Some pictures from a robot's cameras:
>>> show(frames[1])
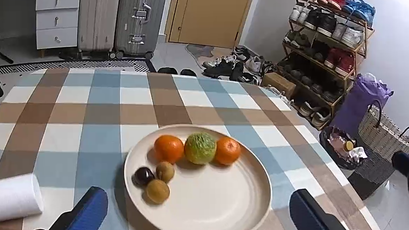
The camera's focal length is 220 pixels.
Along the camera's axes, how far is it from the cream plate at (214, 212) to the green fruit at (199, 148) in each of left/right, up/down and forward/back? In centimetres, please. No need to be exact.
2 to the left, then 9 up, then 4 forward

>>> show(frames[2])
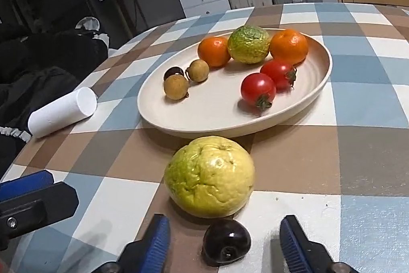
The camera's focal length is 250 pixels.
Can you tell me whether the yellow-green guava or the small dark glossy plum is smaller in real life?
small dark glossy plum

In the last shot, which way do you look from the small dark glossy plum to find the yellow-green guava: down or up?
up

